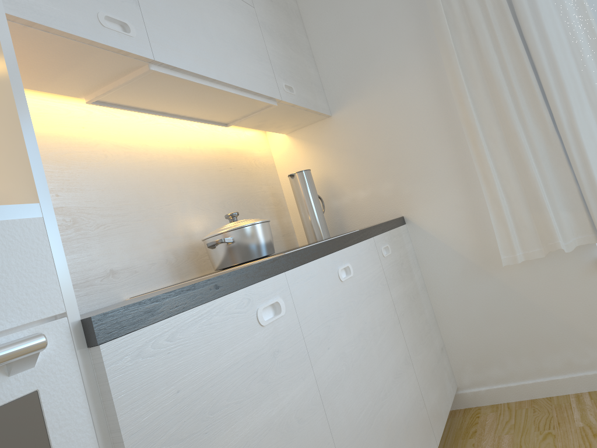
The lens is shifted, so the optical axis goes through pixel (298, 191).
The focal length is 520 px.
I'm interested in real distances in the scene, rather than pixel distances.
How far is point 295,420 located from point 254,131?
1.82 metres

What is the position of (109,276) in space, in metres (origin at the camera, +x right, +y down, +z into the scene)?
(-0.56, 0.25, 1.54)

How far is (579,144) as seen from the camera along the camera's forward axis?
212cm

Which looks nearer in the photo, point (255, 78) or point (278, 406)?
point (278, 406)

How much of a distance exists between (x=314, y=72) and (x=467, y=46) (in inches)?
29.5

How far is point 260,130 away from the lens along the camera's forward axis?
2785mm

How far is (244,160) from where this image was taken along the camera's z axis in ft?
8.28

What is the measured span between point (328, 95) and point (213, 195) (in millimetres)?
885

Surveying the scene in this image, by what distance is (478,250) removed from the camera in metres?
2.41

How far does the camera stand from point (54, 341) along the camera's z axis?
0.67 meters

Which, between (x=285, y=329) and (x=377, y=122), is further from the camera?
(x=377, y=122)

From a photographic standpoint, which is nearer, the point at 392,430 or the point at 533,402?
the point at 392,430

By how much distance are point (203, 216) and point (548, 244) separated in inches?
57.1

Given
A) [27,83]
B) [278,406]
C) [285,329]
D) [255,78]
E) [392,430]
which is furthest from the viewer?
[255,78]

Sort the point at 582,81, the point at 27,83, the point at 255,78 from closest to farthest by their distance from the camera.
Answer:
1. the point at 27,83
2. the point at 255,78
3. the point at 582,81

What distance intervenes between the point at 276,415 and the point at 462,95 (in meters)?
1.76

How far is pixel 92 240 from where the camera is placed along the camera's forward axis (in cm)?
152

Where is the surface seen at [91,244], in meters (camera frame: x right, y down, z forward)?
(-0.61, 0.16, 1.52)

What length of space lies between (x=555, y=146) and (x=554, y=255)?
1.58 ft

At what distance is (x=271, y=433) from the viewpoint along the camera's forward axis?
39.6 inches

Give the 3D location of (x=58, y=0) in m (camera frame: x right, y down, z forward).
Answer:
(-0.53, -0.42, 1.14)

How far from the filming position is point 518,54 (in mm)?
2243

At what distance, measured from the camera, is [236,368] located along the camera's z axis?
970mm
